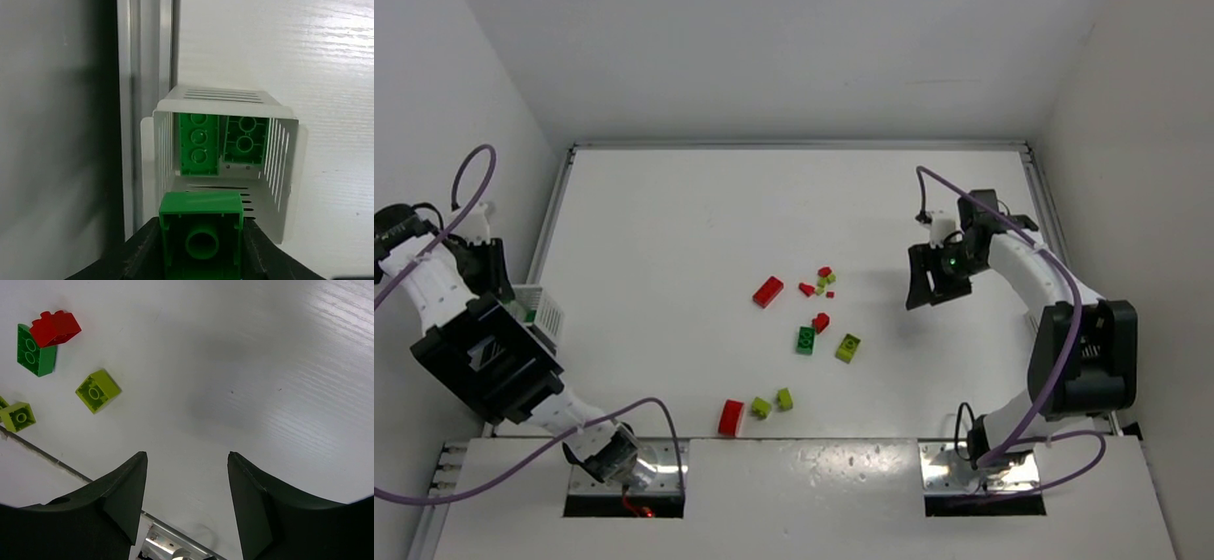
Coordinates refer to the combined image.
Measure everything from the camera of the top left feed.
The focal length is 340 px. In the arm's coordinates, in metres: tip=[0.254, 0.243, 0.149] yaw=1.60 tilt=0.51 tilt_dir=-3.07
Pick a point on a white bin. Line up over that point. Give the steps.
White bin: pixel (283, 161)
Going straight down, the gripper lands at: (203, 225)
Offset right in the image: about 0.043 m
Offset up in the image: about 0.011 m
Image right, in the arm's axes = (cos(yaw), sin(yaw)) = (cos(1.60), sin(1.60)) = (-0.029, 1.000)
Image up, in the arm's axes = (-sin(yaw), cos(yaw)) = (-1.000, -0.029)
Move = offset right * image right + offset up * image up = 0.043 * (-0.029, 1.000) + 0.011 * (-1.000, -0.029) = (-0.012, 0.043) m
Target = tip + move = (0.254, 0.243) + (-0.012, 0.043) = (0.242, 0.286) m
Length of the move = sqrt((-0.012)^2 + 0.043^2) = 0.045 m
Lined up to begin with (within 0.02 m)? 0.045 >= 0.02, so no
